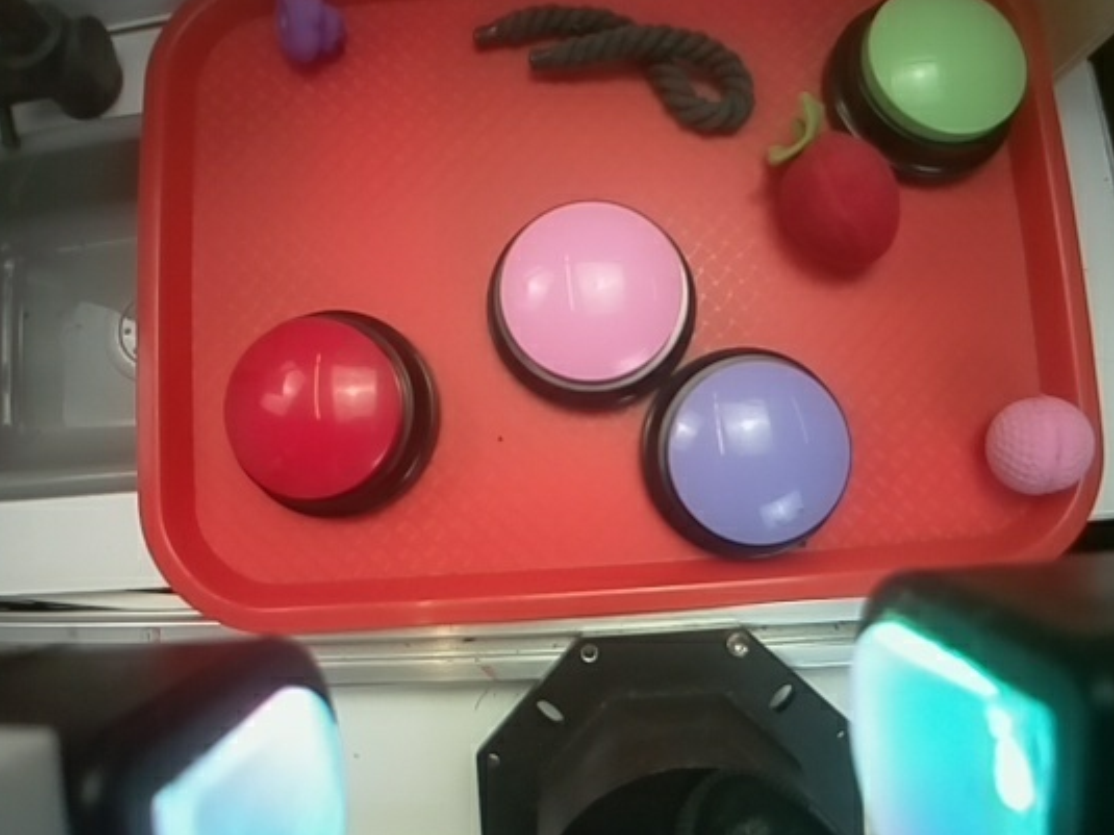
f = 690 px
Tell me the width of the purple button at (758, 448) in the real world. A rough figure will do. Spell it out.
=> Eight centimetres
What is the distance between the camera and the purple button at (758, 448)? A rough figure will do. Spell it out.
=> Twenty-six centimetres
